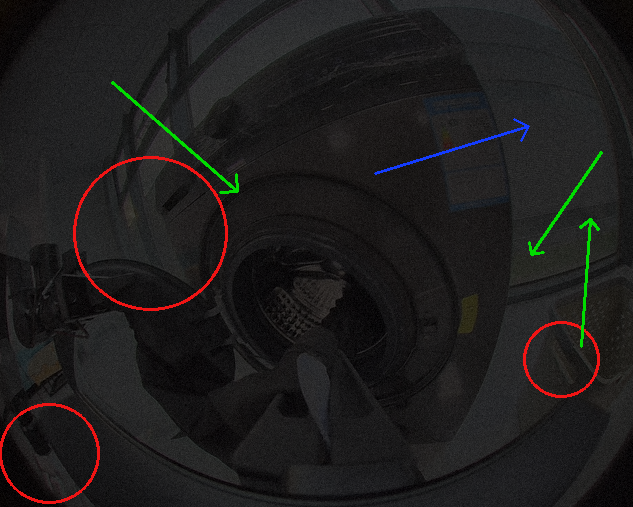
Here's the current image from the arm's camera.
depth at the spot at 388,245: 18.2 cm.
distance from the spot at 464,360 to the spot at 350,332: 22.8 cm.
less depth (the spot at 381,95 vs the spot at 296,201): The spot at 381,95.
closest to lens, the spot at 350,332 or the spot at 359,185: The spot at 359,185.
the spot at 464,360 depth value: 17.8 cm.
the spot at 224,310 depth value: 35.2 cm.
